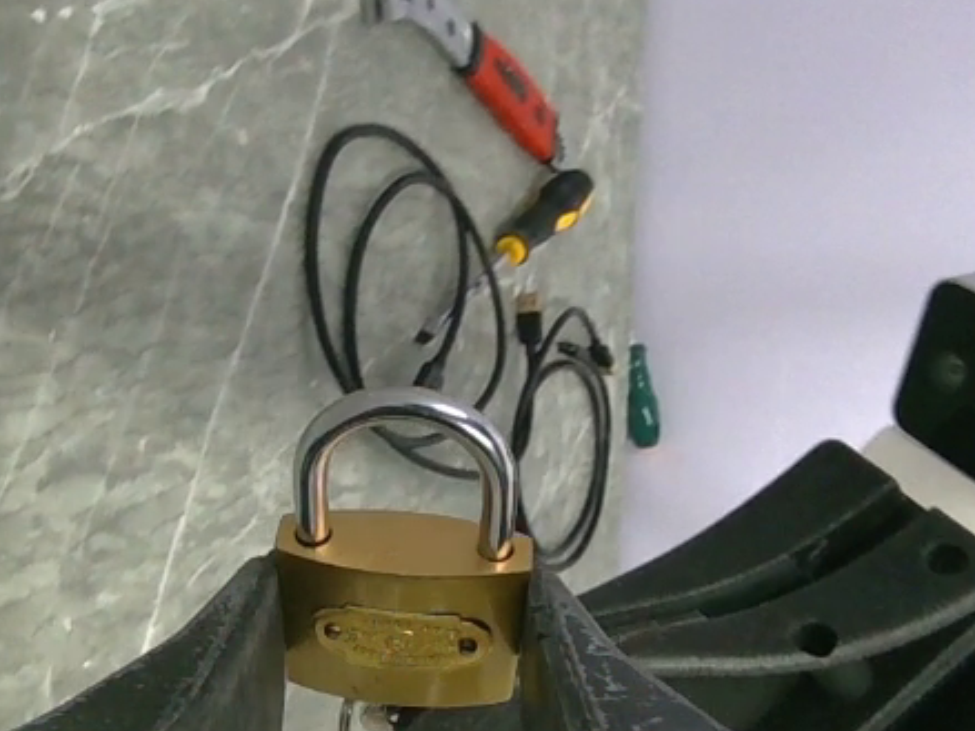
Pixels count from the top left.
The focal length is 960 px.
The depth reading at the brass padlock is 13.3 centimeters.
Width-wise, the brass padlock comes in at 3.6 centimeters.
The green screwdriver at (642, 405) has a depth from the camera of 78.5 centimeters.
